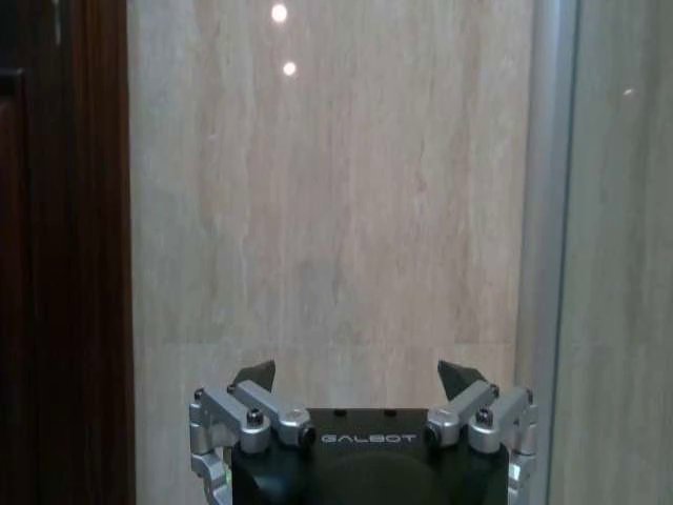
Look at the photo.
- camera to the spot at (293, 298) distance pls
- 16.9 inches
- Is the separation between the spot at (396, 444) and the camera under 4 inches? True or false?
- false
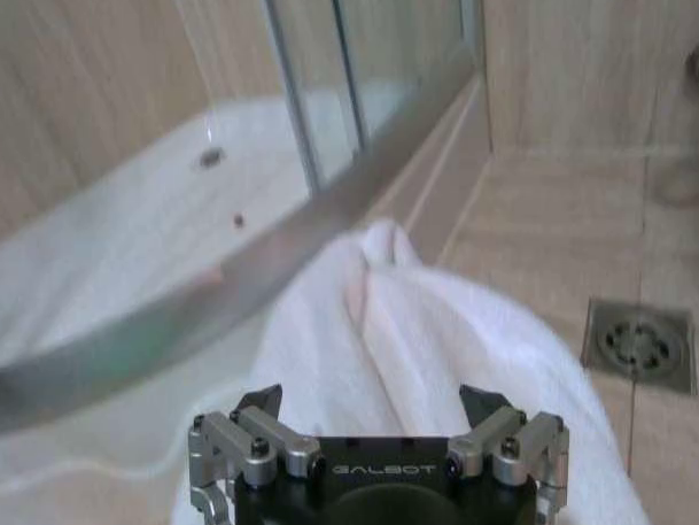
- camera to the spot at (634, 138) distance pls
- 29.6 inches
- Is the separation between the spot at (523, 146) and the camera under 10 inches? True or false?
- false
